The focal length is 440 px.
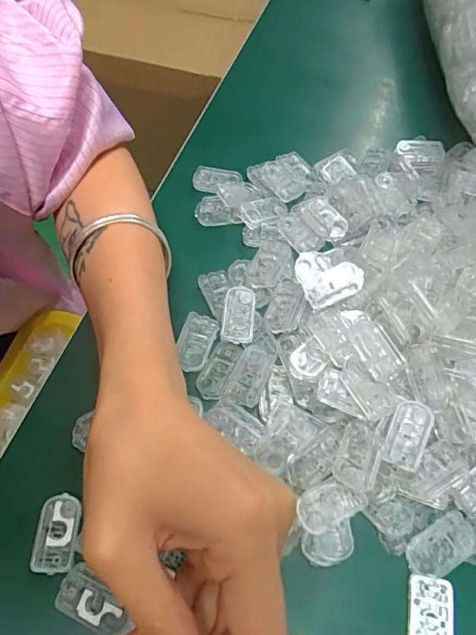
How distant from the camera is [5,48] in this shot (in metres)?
0.226

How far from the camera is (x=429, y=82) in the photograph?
41.0 centimetres

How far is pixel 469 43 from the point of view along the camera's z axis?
0.330 metres

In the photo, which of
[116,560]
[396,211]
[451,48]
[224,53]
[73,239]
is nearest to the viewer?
[116,560]

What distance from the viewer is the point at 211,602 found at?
0.548ft

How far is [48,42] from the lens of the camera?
9.08 inches

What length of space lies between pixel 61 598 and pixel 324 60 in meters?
0.463

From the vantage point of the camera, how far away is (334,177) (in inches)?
13.29

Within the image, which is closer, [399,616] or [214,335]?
[399,616]

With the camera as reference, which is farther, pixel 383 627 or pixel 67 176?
pixel 67 176

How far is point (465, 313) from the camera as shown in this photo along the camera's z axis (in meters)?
0.254

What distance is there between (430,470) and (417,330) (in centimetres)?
7.5

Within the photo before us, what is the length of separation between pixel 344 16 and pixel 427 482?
0.454 m

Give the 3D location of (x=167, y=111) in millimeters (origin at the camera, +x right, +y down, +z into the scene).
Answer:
(-149, -433, 934)

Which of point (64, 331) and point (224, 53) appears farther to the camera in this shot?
point (224, 53)

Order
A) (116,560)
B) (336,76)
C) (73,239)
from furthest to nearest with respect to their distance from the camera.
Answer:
(336,76) > (73,239) > (116,560)

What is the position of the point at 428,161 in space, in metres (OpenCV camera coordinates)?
(0.147, -0.121, 0.342)

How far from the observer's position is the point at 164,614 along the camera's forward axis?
0.483 ft

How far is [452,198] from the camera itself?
0.317 metres

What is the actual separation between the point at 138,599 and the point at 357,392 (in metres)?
0.148

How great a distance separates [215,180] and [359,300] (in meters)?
0.150

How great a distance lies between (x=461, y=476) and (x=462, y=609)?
0.065 metres

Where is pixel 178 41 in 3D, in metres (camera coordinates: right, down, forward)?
(-0.149, -0.692, 1.113)
